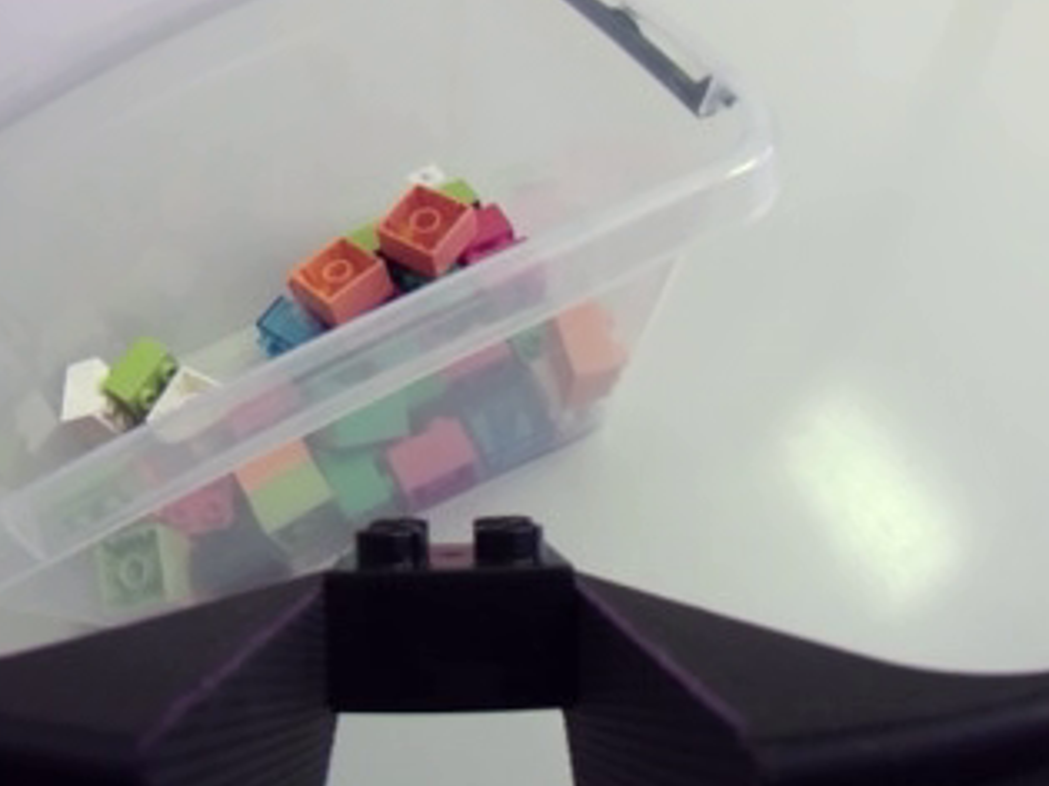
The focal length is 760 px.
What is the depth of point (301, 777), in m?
0.078
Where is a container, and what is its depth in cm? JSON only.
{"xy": [417, 48], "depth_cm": 29.7}
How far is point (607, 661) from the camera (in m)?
0.078
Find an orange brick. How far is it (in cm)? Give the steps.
Pixel: (341, 278)
Edges: (307, 308), (377, 257)
Size in the image = √((377 - 307)² + (308 - 257)²) = 87 px
Physical size ≈ 3.9 cm
Distance = focal length × physical size / size in the image = 760 × 3.9 / 87 = 34.1 cm
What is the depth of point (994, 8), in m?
0.474
